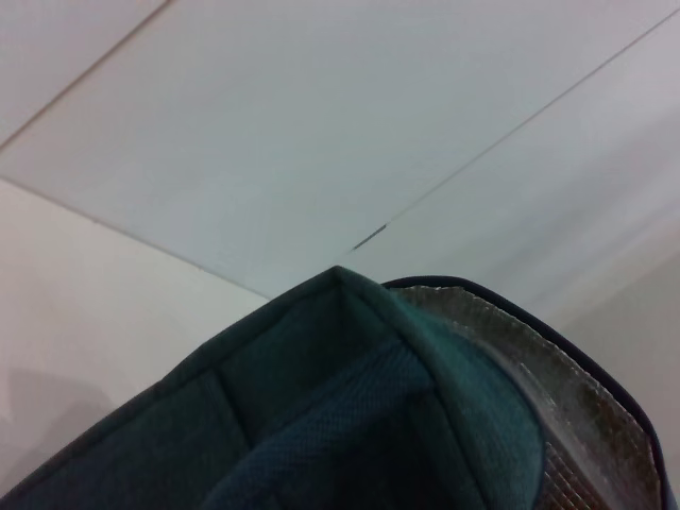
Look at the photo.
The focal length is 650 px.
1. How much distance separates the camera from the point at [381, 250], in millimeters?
722 millimeters
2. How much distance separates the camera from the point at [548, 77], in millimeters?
597 millimeters
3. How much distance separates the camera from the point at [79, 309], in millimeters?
374 millimeters
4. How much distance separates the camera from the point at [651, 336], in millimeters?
1572 millimeters
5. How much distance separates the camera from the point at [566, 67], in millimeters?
599 millimeters
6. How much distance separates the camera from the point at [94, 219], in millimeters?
453 millimeters
